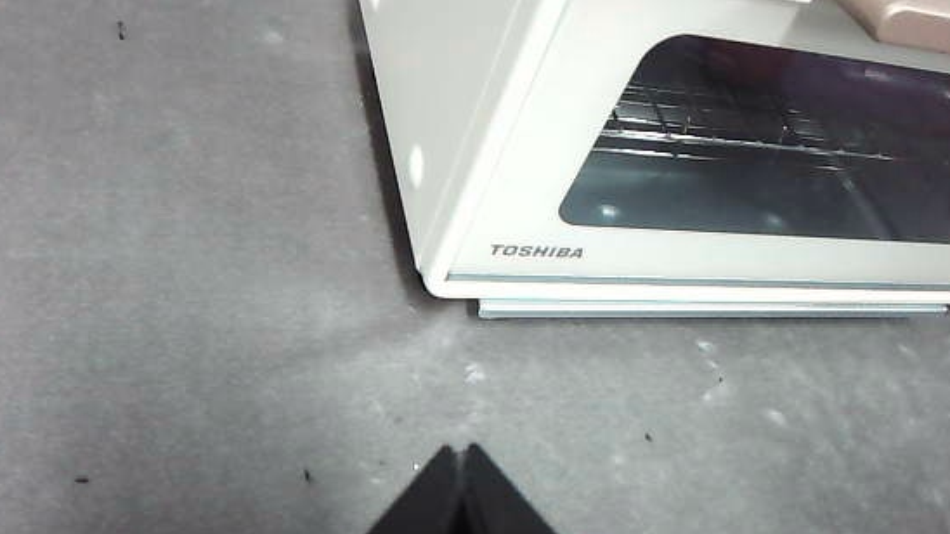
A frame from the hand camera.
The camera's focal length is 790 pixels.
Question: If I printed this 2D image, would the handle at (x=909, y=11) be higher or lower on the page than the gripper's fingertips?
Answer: higher

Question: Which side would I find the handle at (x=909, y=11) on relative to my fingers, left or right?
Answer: right

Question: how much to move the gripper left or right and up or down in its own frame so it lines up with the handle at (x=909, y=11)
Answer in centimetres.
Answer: right: 12.0 centimetres, up: 6.3 centimetres

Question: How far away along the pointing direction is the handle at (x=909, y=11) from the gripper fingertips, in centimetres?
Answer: 12.2 centimetres

